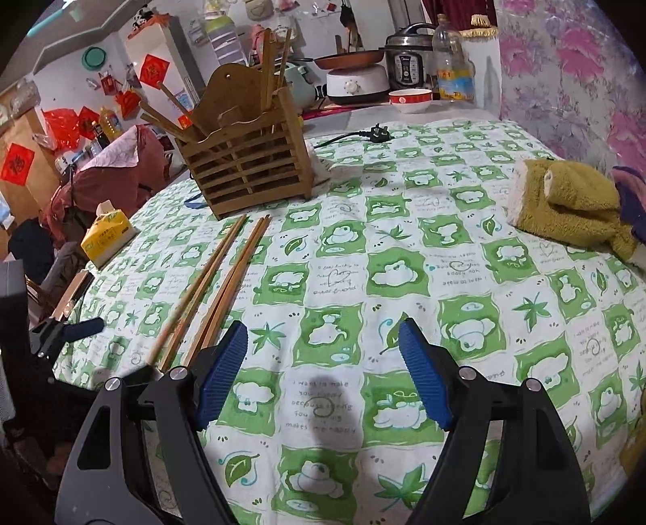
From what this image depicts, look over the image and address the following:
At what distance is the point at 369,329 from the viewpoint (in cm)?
14.9

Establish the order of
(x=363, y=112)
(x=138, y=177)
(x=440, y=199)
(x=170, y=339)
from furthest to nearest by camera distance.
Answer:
1. (x=138, y=177)
2. (x=363, y=112)
3. (x=440, y=199)
4. (x=170, y=339)

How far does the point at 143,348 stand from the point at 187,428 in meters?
0.192

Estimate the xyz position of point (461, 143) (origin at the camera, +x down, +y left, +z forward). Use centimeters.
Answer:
(-18.4, -22.0, 32.0)

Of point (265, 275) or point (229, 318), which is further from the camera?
point (265, 275)

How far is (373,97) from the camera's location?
2.246ft

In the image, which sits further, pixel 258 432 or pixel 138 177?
pixel 138 177

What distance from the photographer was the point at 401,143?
36.0 cm

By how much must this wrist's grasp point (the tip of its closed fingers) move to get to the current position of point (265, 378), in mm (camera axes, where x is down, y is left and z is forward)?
(39, 38, 12)

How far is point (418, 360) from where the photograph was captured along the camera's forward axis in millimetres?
91

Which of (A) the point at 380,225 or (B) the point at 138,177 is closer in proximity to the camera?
(A) the point at 380,225

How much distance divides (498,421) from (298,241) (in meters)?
0.216

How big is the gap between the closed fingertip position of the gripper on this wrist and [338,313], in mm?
36

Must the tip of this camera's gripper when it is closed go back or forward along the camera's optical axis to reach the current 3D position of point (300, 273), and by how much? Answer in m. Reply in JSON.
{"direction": "forward", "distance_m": 0.074}

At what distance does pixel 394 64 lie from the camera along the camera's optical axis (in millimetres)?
615

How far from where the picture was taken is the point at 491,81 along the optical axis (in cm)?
48.5

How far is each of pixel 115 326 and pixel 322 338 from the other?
0.839 feet

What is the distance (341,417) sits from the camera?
0.113 metres

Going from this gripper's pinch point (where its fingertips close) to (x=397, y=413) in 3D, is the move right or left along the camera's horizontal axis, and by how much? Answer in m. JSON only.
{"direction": "right", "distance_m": 0.038}

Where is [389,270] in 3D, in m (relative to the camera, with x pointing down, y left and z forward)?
(0.009, -0.049, 0.179)

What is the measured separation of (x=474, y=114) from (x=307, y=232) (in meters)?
0.573

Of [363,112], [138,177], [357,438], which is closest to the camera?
[357,438]

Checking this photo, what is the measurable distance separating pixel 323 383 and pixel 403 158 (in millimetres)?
301

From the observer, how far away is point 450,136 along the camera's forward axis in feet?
1.145

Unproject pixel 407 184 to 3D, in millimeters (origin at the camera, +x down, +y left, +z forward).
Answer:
(-84, -96, 260)

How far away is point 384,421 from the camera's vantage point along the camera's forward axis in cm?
10.5

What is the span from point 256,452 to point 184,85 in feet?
8.673
